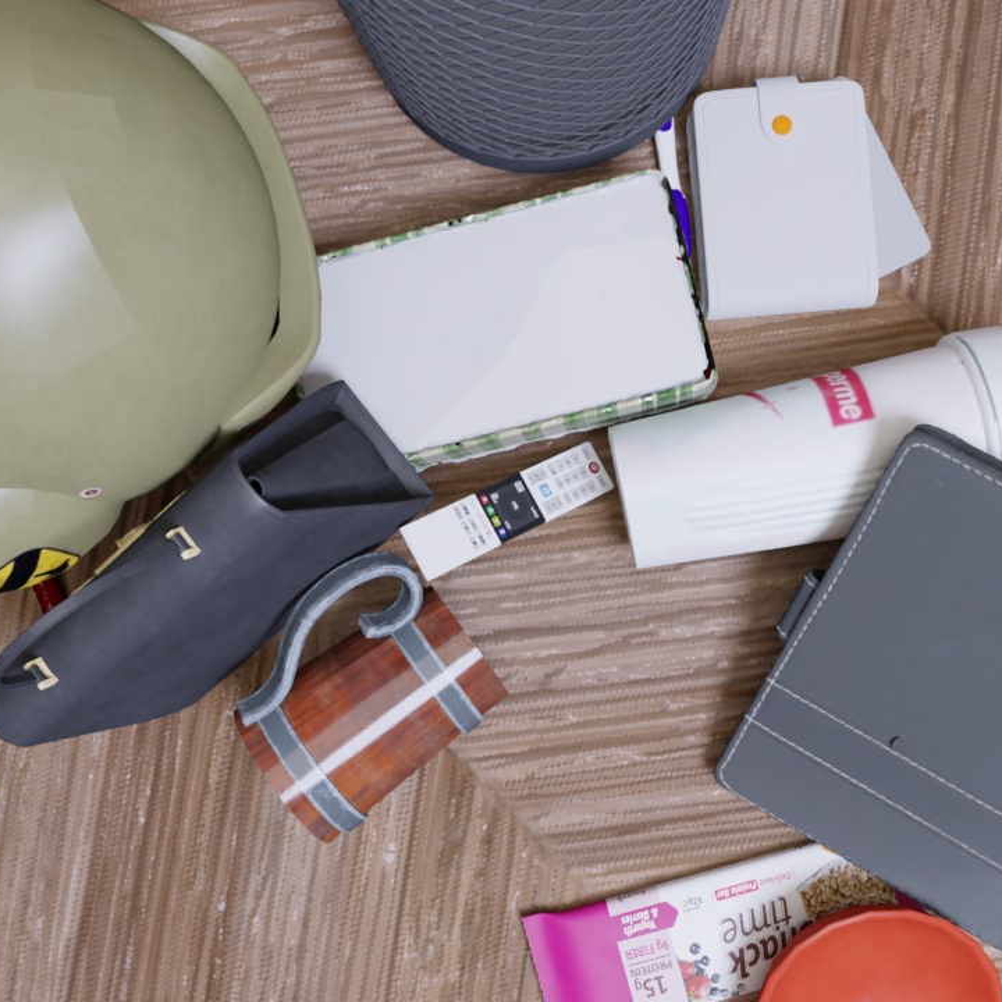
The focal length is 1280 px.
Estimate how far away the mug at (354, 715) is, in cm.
60.7
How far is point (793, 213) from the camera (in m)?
0.633
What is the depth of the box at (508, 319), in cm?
63.5
